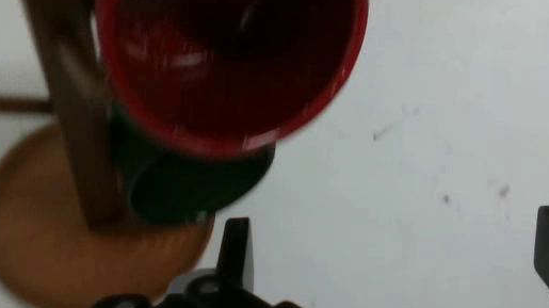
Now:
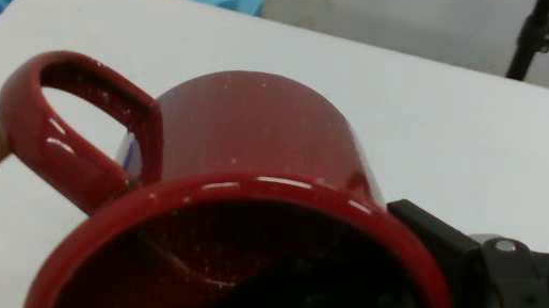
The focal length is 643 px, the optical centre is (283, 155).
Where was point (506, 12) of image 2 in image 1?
out of view
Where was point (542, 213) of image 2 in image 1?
[470, 25]
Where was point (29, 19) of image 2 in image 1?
out of view
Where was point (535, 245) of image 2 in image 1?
[466, 48]
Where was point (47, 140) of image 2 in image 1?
out of view
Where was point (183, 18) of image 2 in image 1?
out of view
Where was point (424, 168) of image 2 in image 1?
out of view
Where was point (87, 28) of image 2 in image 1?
out of view
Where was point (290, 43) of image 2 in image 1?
out of view
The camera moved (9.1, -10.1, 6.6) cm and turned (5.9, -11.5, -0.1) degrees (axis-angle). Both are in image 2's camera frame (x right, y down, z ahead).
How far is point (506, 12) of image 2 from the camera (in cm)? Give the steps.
In image 1: out of view, so can't triangulate
Depth by eye: about 103.0 cm
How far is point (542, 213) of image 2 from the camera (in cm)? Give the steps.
In image 1: (470, 25)
Lens distortion: small
With the camera's turn undone = (470, 25) rotated by (-5.9, 11.5, 0.1) degrees = (617, 85)
Parallax in y = 85 - 213 = -128 px
Pixels from centre = 85 - 155 = -70 px
Depth = (focal length * move down - pixels from centre * move ahead) / parallax = (643 * (-10.1) - (-70) * 6.6) / (-128) = (-6494.3 - (-462)) / (-128) = -6032.3 / (-128) = 47.1 cm
